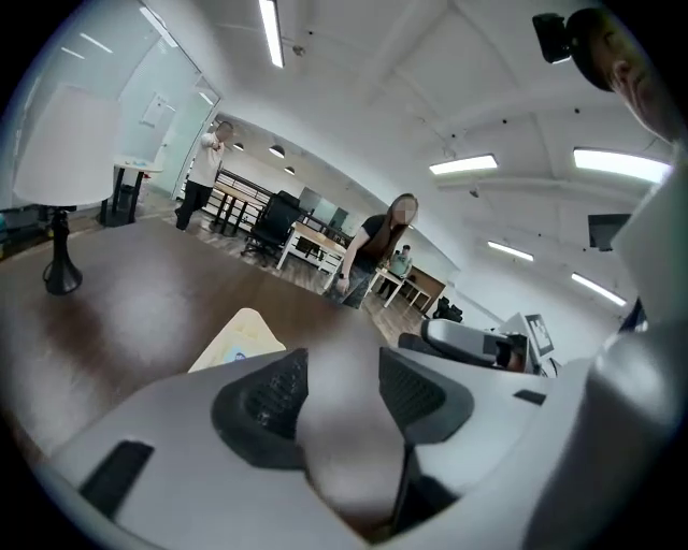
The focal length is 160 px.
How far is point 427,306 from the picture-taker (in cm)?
572.3

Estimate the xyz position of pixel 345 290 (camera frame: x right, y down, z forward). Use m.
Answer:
(0.013, 0.135, 1.173)

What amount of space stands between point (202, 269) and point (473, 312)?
6.149 m

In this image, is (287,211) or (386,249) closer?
(386,249)

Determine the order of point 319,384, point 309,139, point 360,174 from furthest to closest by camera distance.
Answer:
point 360,174 → point 309,139 → point 319,384

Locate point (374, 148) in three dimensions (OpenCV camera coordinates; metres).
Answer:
(0.685, -2.747, 3.085)

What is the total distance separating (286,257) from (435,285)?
5309mm

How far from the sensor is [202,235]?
1.961 metres

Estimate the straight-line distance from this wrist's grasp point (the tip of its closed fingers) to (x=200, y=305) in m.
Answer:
0.439

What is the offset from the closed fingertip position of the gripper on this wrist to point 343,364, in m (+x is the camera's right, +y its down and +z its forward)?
(-0.009, 0.224, 0.338)

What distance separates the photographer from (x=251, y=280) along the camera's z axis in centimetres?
57.3

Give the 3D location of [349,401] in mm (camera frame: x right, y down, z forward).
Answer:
(15, 315, 335)

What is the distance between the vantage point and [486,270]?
4.267m

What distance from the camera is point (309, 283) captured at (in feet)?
8.736

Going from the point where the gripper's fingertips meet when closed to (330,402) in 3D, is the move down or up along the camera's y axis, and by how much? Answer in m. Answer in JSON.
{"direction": "down", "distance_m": 0.241}

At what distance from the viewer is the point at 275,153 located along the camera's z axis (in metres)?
3.966

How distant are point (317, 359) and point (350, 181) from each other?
3726mm

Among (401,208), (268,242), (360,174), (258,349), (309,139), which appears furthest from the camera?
(360,174)

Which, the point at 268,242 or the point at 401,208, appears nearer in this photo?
the point at 401,208

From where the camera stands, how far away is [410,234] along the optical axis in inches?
218.06

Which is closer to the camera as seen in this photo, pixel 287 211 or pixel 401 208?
pixel 401 208

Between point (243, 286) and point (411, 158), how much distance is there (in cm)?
428.8

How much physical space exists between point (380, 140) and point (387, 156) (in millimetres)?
403

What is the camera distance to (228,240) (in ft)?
7.701

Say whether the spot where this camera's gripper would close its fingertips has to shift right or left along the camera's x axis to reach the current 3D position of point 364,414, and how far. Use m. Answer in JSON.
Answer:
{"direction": "right", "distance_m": 0.043}

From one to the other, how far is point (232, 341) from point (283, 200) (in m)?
2.795

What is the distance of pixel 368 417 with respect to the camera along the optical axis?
31.0cm
